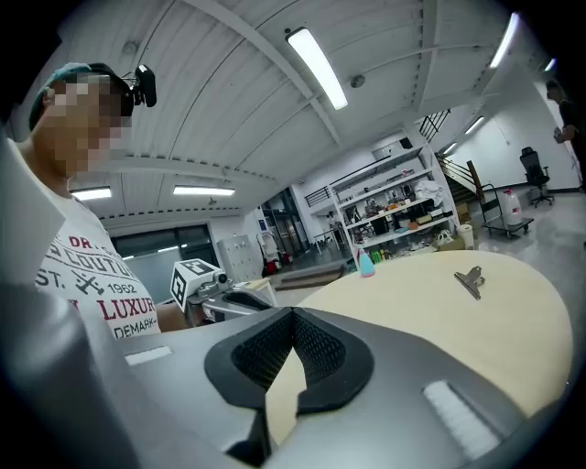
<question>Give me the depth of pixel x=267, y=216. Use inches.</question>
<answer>Pixel x=267, y=216 sits about 200.4 inches away.</answer>
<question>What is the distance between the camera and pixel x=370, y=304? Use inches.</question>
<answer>18.2 inches, roughly.</answer>
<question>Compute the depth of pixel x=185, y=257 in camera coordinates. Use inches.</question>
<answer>121.1 inches from the camera.</answer>
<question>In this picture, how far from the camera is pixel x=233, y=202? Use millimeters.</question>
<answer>3910 millimeters, roughly.</answer>
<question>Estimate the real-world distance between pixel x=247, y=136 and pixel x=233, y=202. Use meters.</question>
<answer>Roughly 2.435 meters in a straight line.</answer>
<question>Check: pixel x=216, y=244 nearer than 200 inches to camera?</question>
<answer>yes</answer>
